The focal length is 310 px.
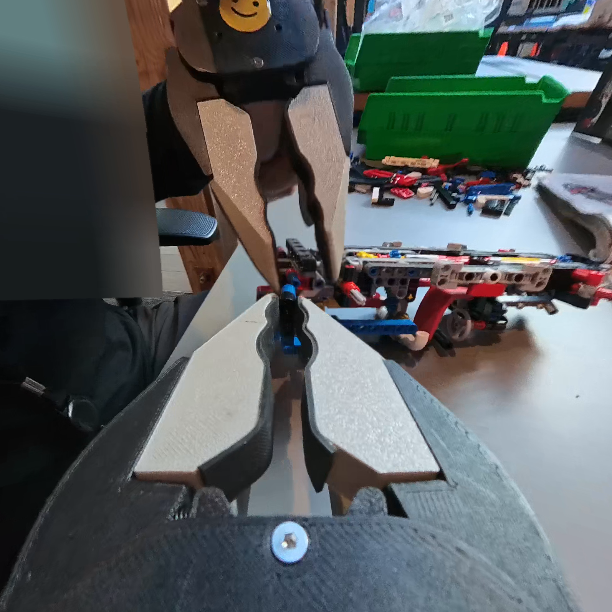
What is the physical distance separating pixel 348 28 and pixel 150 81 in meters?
4.67

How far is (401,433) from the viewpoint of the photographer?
0.07m

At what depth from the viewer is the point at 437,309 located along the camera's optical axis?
205 mm

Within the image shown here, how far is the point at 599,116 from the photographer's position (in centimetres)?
64.9

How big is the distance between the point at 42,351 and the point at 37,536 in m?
0.23

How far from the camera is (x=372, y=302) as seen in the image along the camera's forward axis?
0.21m

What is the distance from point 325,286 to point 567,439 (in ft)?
0.56

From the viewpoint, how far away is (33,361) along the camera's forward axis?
0.21 metres

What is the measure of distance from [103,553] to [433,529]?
0.06 meters

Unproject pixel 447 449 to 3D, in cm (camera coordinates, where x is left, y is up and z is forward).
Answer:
(-3.1, -3.2, 6.8)

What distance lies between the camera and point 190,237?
428 mm

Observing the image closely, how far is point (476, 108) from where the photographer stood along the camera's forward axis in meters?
0.52

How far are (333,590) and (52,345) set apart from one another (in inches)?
10.90

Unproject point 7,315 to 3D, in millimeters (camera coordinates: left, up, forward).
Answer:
(209, -8, 203)

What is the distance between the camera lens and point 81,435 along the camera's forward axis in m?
0.23

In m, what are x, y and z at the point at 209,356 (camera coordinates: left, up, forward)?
(0.030, -0.017, 0.094)

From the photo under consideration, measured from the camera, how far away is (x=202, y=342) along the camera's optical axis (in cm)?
25.2

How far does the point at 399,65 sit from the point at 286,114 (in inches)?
30.61
